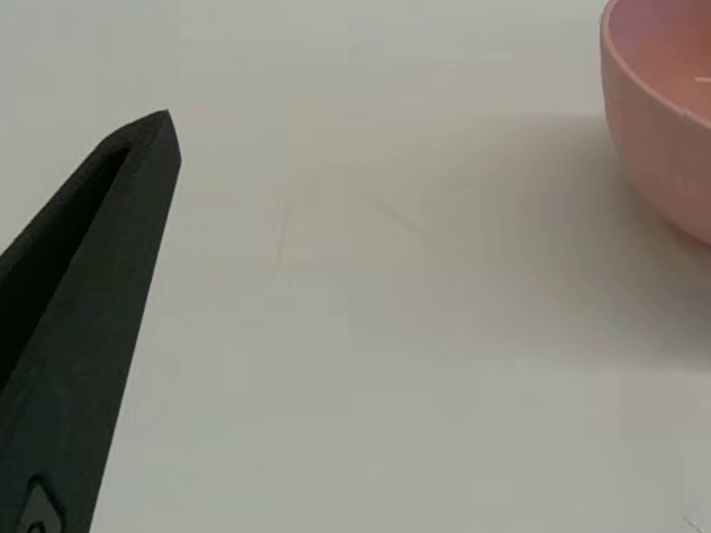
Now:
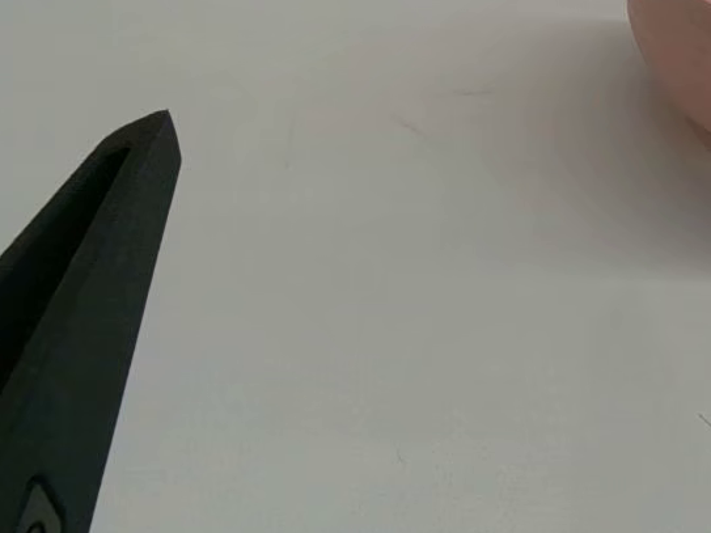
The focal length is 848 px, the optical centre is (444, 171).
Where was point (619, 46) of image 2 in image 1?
[598, 147]
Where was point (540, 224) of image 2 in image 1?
[518, 315]
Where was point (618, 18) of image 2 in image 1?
[597, 118]
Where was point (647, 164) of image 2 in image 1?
[621, 258]
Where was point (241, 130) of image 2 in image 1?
[235, 217]
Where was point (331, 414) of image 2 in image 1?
[315, 498]
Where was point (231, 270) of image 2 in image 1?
[222, 354]
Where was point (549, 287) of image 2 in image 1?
[526, 376]
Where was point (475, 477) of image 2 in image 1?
out of view
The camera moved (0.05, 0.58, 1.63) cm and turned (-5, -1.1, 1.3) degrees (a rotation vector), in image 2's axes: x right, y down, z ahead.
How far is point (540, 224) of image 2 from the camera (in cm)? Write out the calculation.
In image 1: (518, 315)
Lens distortion: small
Corrected for the turn = (518, 315) rotated by (5, 1.1, -1.3) degrees = (536, 238)
Parallax in y = 238 − 224 = 14 px
Pixels from centre = 238 − 171 = 67 px
Depth = (focal length × move down − pixels from centre × move ahead) ÷ parallax = (848 × 0.58 − 67 × 1.63) ÷ 14 = (491.84 − 109.21) ÷ 14 = 382.63 ÷ 14 = 27.3 cm
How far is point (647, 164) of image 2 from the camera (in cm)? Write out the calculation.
In image 1: (621, 258)
Lens distortion: small
Corrected for the turn = (621, 258) rotated by (5, 1.1, -1.3) degrees = (638, 180)
Parallax in y = 180 − 164 = 16 px
Pixels from centre = 180 − 171 = 9 px
Depth = (focal length × move down − pixels from centre × move ahead) ÷ parallax = (848 × 0.58 − 9 × 1.63) ÷ 16 = (491.84 − 14.67) ÷ 16 = 477.17 ÷ 16 = 29.8 cm
